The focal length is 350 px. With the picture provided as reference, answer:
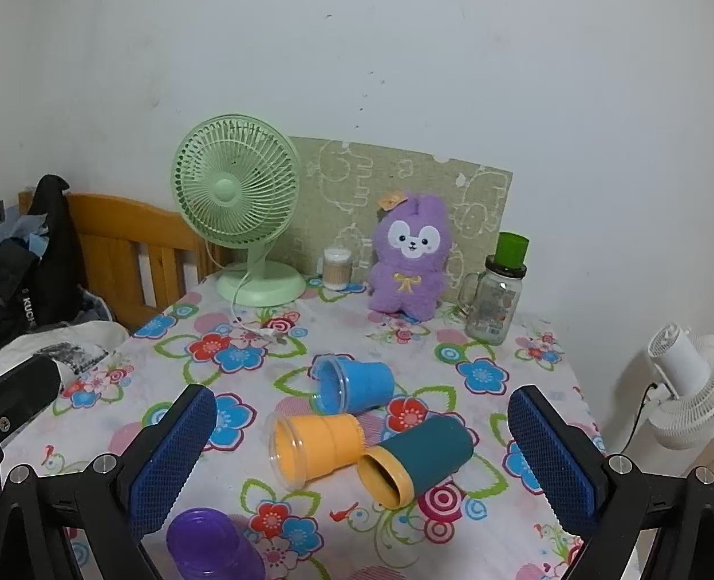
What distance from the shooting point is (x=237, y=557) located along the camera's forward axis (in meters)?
0.167

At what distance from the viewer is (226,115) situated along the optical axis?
1.458 feet

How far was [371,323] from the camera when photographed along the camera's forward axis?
23.70 inches

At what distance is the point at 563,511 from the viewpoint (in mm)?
63

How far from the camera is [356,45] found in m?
0.542

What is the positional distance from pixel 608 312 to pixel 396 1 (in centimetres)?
78.5

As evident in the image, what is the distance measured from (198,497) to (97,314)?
0.867 metres

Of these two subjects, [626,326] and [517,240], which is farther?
[626,326]

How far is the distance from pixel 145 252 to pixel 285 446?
2.404ft

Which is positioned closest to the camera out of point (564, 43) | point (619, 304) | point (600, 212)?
point (564, 43)

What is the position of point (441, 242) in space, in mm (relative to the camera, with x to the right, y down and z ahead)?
(149, -84, 605)

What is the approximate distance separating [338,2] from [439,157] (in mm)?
371

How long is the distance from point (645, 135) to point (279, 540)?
0.872 meters

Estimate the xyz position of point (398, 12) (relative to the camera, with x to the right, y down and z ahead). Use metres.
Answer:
(0.074, -0.511, 0.497)

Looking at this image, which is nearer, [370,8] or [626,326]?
[370,8]

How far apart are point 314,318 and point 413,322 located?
17.5 centimetres

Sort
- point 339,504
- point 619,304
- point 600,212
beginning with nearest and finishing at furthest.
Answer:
point 339,504
point 600,212
point 619,304

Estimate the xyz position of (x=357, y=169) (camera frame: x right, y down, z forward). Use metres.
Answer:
(0.001, -0.230, 0.648)

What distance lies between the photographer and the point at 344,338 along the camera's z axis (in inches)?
21.74

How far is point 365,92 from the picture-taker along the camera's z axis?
581mm

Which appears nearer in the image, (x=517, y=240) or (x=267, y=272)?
(x=517, y=240)

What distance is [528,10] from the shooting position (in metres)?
0.440

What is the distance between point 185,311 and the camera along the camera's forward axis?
0.557m
